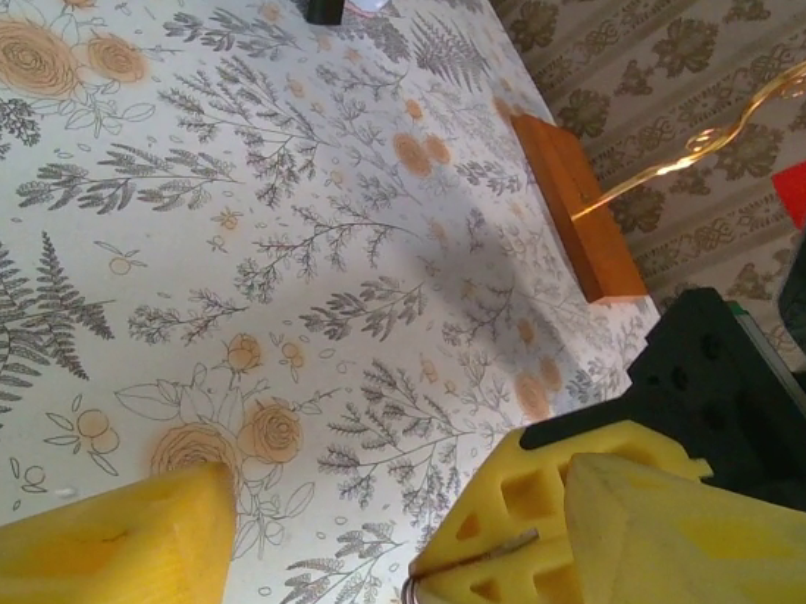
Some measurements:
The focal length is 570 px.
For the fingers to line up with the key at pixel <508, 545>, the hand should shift 23 mm right.
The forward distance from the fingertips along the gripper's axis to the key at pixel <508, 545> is 14 mm.
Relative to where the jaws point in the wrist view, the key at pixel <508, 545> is 31 mm down.
